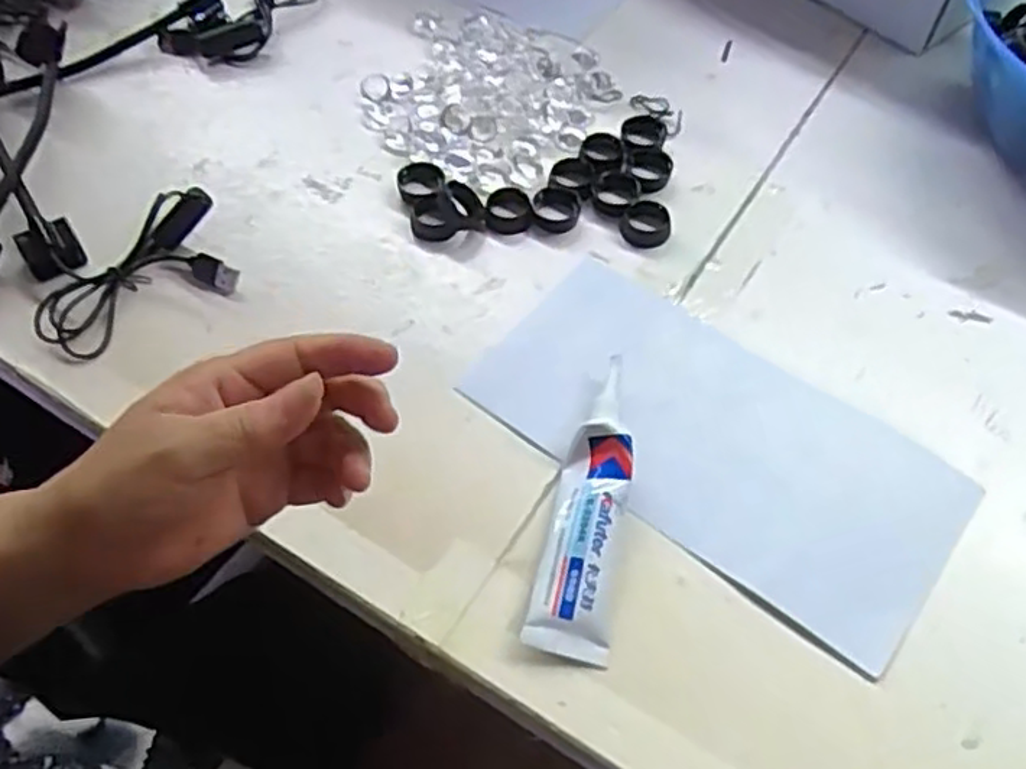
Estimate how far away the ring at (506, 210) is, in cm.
51.4
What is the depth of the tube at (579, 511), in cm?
40.0
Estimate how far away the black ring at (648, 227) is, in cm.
50.7
